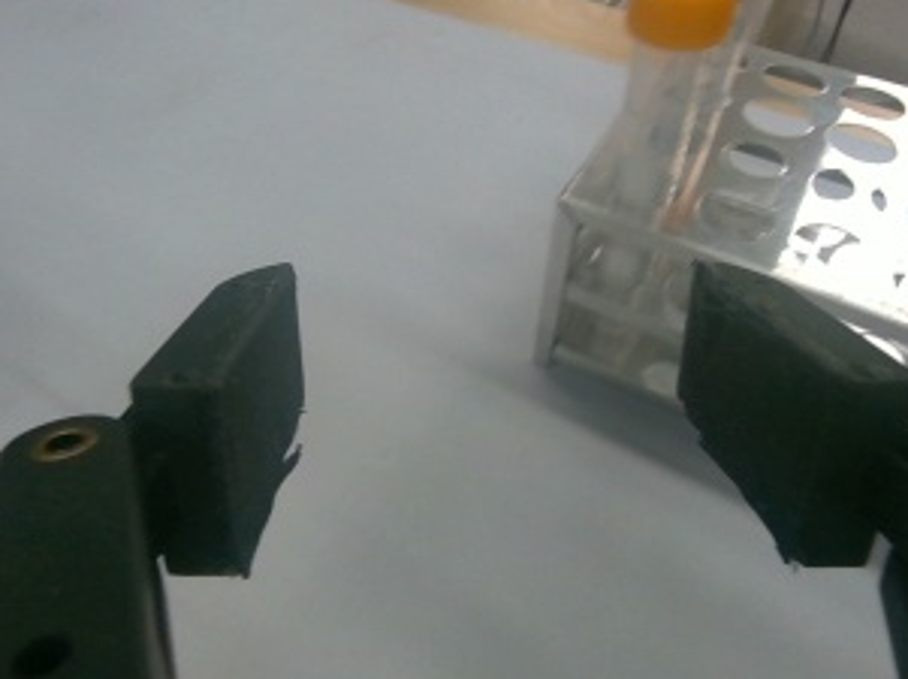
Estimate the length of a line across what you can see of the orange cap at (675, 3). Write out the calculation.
True size ≈ 1.9 cm
Opposite edges: (631, 3), (734, 3)
Size in pixels = 734 - 631 = 103 px
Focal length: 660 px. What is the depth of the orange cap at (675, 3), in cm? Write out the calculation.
Depth = focal length × true size / size in pixels = 660 × 1.9 / 103 = 12.2 cm
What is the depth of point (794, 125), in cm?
18.4
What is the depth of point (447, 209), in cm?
27.2
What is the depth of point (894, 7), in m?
1.840
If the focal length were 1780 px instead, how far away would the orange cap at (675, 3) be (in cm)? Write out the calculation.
Depth = focal length × true size / size in pixels = 1780 × 1.9 / 103 = 32.8 cm
